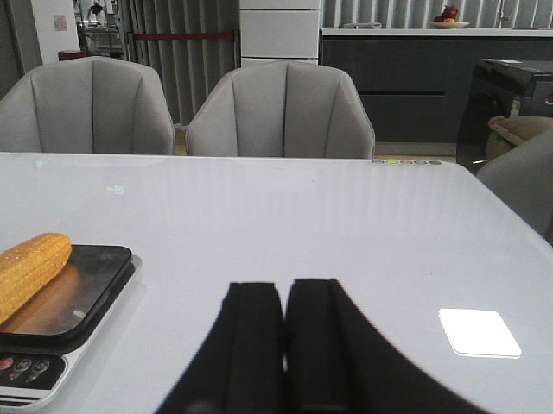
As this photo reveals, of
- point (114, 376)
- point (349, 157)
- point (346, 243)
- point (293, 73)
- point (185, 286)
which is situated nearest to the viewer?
point (114, 376)

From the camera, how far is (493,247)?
533 mm

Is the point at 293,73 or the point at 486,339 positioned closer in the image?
the point at 486,339

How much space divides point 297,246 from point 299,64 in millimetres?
757

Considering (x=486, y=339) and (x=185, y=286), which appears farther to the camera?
(x=185, y=286)

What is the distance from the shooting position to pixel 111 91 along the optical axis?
1.153 m

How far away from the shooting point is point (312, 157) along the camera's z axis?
1.131m

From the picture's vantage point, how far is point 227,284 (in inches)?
18.10

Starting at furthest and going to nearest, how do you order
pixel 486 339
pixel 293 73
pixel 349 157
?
pixel 293 73 → pixel 349 157 → pixel 486 339

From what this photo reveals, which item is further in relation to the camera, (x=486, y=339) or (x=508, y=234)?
(x=508, y=234)

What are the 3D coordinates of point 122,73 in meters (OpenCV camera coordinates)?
(-0.404, -0.329, 1.142)

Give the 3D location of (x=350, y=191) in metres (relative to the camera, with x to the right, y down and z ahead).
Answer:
(0.128, -0.010, 0.710)

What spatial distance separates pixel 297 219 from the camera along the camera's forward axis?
2.001 ft

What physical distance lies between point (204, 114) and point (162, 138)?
12.2 cm

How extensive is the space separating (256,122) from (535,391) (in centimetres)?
92.3

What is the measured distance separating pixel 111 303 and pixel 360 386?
360 mm

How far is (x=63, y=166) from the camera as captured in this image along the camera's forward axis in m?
0.827

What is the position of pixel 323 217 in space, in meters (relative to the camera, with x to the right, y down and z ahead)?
(0.072, 0.030, 0.613)

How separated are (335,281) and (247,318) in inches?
1.25

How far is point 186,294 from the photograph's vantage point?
0.443m

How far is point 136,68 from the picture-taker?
1.149m

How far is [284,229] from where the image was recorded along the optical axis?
1.899 ft

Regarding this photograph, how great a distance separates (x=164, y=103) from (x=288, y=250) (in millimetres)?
732
